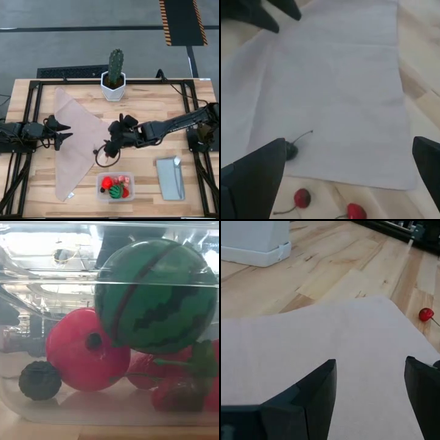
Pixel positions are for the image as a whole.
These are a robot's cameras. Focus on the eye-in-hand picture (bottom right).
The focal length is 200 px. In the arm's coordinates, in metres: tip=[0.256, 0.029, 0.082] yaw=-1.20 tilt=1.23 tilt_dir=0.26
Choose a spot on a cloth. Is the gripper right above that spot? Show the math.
Cloth: pixel (276, 348)
Where the gripper would land: (333, 434)
Offset right in the image ~ -0.070 m
Offset up in the image ~ 0.083 m
Image right, in the arm's axes = (cos(yaw), sin(yaw)) = (cos(-1.20), sin(-1.20)) = (0.362, -0.932)
Image up, in the arm's axes = (-sin(yaw), cos(yaw)) = (0.932, 0.362)
Move = offset right * image right + offset up * image up = -0.070 * (0.362, -0.932) + 0.083 * (0.932, 0.362) = (0.052, 0.095) m
New position = tip + move = (0.256, 0.029) + (0.052, 0.095) = (0.308, 0.124) m
Distance to move = sqrt(0.052**2 + 0.095**2) = 0.108 m
Lined up (within 0.02 m)? 0.108 >= 0.02, so no
